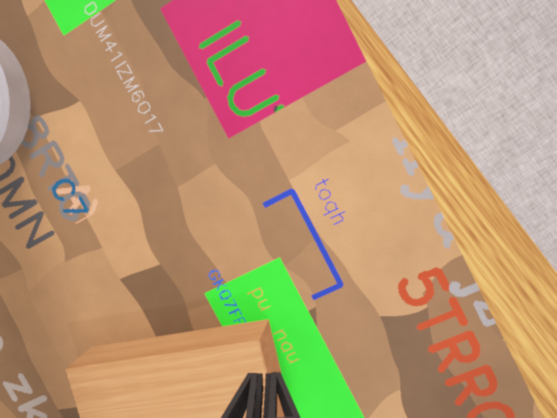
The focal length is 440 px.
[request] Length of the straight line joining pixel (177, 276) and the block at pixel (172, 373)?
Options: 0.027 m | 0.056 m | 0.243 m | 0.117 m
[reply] 0.056 m
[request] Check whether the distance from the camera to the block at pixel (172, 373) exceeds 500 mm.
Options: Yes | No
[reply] No
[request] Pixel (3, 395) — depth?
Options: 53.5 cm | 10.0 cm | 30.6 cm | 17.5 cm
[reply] 30.6 cm
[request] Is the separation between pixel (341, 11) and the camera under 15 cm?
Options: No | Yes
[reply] No
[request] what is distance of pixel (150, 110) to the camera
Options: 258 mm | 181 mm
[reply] 258 mm
